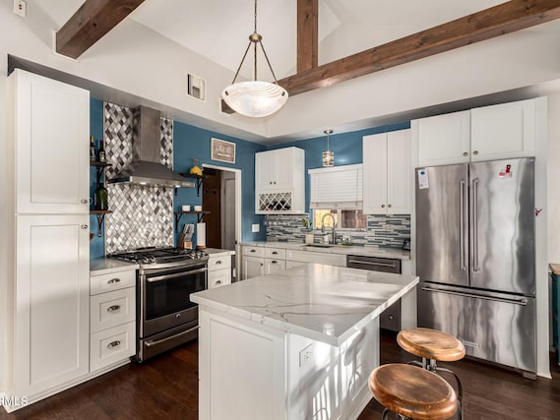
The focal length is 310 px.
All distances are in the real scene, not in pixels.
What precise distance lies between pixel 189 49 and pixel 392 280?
323cm

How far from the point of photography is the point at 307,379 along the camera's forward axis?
5.08 feet

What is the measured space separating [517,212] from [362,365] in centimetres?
193

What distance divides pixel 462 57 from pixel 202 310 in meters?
3.34

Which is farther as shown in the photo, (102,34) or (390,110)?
(390,110)

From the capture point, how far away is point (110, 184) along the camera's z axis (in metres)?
3.22

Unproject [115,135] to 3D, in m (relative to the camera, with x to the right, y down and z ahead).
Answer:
(-1.79, -0.81, 3.28)

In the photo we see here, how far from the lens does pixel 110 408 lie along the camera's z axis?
2166 millimetres

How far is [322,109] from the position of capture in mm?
4109

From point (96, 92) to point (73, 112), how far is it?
25.0 inches

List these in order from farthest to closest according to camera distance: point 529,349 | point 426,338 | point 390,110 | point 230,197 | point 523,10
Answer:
point 230,197, point 390,110, point 529,349, point 523,10, point 426,338

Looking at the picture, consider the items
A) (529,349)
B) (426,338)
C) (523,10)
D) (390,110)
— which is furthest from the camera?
(390,110)

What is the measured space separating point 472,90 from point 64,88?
3.65m

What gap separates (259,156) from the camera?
504cm

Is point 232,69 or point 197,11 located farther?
point 232,69

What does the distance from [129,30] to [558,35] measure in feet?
12.5

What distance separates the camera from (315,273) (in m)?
2.37

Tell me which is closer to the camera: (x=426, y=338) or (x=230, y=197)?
(x=426, y=338)

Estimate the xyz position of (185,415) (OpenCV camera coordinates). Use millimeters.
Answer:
(-657, 1427, 2104)

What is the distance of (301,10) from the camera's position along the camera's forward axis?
3237 millimetres

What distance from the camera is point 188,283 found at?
3.22 meters

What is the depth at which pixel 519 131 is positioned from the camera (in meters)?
2.80

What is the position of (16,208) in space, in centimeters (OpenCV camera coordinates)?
(-189, -1, 214)
